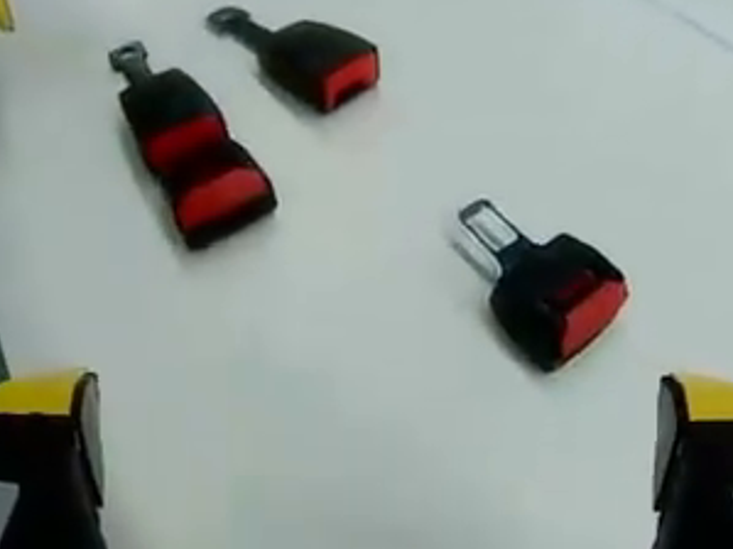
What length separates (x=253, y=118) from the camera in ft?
1.039

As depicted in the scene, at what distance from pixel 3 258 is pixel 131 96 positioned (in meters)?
0.125

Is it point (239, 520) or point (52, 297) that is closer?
point (239, 520)

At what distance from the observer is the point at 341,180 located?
29.0 centimetres

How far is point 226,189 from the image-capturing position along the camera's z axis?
0.804 feet

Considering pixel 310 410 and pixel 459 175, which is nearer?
pixel 310 410

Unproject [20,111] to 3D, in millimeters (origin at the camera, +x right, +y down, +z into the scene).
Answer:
(-261, -109, 314)

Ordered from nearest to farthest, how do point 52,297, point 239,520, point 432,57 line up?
point 239,520 < point 52,297 < point 432,57

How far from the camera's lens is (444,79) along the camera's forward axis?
13.69 inches

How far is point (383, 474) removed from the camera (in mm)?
201

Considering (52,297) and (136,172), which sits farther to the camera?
(136,172)

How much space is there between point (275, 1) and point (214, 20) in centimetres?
6.4

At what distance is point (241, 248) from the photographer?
260mm

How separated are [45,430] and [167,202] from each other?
22.6cm

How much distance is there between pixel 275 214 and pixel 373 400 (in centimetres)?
11.4

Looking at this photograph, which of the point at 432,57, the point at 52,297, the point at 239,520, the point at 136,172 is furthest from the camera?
the point at 432,57

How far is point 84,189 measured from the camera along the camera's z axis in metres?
0.277

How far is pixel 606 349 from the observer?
0.762 feet

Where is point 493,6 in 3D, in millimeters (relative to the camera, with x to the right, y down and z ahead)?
(118, -238, 414)

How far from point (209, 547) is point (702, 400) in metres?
0.178

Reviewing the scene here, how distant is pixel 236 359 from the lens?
227mm

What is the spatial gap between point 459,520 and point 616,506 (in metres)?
0.068

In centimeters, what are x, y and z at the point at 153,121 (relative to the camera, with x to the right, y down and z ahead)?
(-11.8, -8.1, 26.0)
